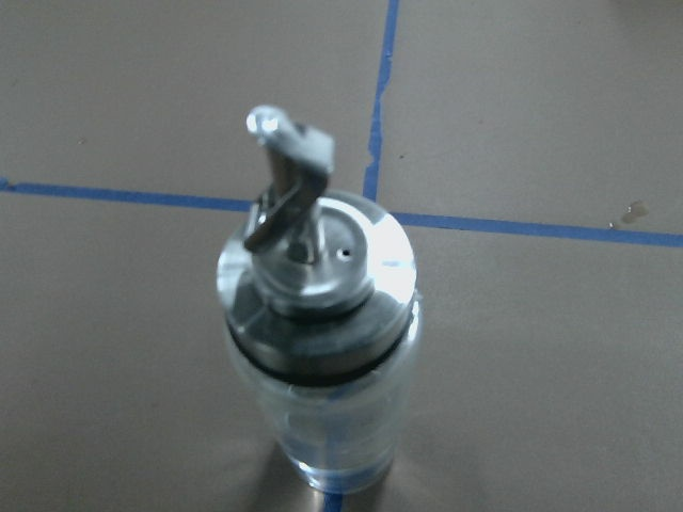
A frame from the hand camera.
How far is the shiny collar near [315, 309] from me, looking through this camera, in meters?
Somewhere near 0.11 m.

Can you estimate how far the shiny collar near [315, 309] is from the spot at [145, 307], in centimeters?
It's about 22 cm.

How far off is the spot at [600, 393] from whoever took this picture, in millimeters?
Estimated at 274 mm.

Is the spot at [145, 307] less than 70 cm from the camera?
yep

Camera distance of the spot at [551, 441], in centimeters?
The depth is 26 cm.

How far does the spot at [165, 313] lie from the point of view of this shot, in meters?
0.30 m.

